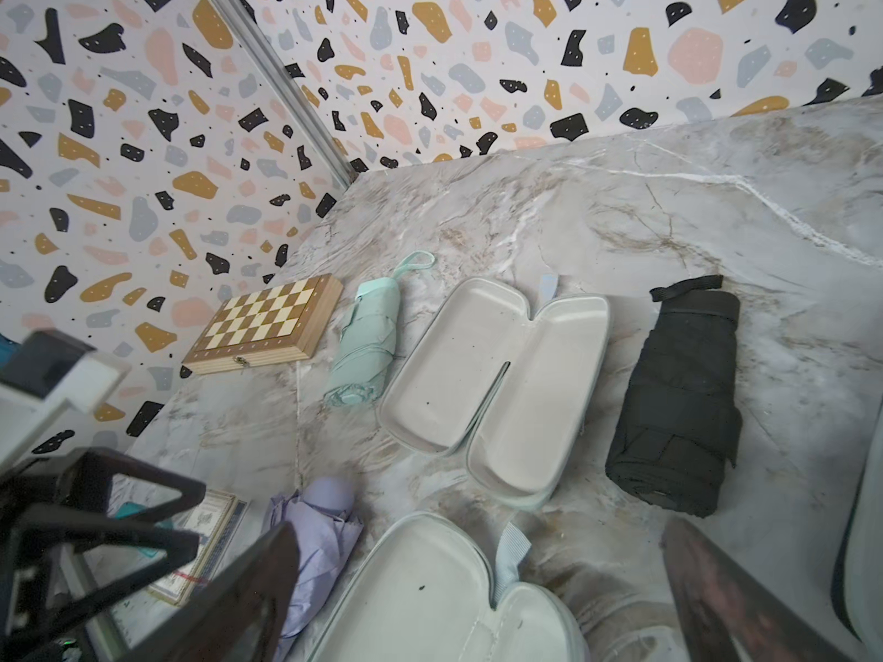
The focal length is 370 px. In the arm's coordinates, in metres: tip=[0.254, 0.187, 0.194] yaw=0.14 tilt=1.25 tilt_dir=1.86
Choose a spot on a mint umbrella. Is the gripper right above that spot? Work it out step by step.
Mint umbrella: pixel (362, 348)
Going straight down, the gripper lands at: (606, 631)
Offset right in the image ≈ -0.197 m
Offset up in the image ≈ 0.226 m
Image right, in the arm's axes = (cos(yaw), sin(yaw)) = (cos(0.14), sin(0.14)) = (0.990, 0.140)
Image up, in the arm's axes = (-sin(yaw), cos(yaw)) = (-0.140, 0.990)
Move = offset right × image right + offset up × image up = -0.197 × (0.990, 0.140) + 0.226 × (-0.140, 0.990) = (-0.227, 0.196) m
Target = tip + move = (0.254, 0.187) + (-0.227, 0.196) = (0.027, 0.383) m
Distance to move = √((-0.227)² + 0.196²) = 0.300 m
Lined up (within 0.02 m)? 0.300 ≥ 0.02, so no
